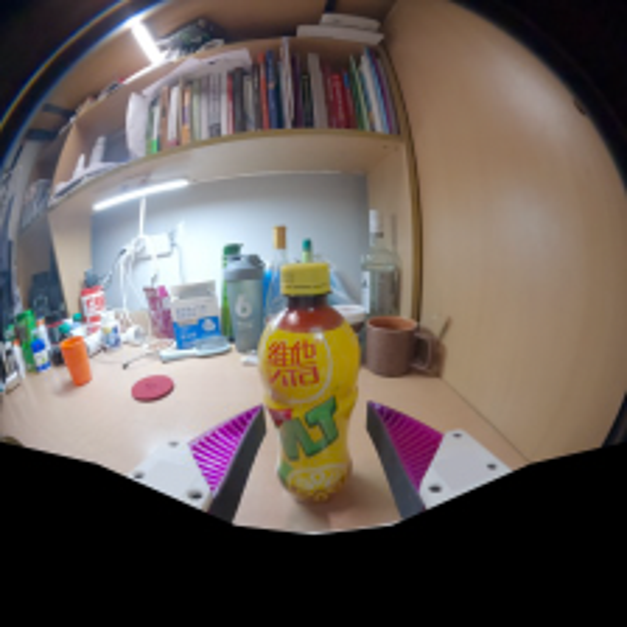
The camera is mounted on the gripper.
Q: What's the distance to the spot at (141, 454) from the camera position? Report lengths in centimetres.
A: 19.9 centimetres
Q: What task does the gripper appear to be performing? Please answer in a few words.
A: Grasping or releasing a bottle.
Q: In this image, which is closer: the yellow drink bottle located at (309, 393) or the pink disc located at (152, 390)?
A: the yellow drink bottle
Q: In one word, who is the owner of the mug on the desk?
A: Unknown
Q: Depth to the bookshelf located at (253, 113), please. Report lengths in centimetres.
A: 37.5 centimetres
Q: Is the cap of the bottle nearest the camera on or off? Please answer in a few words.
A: The cap is on.
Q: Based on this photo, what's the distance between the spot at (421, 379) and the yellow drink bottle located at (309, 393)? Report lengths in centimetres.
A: 34.1 centimetres
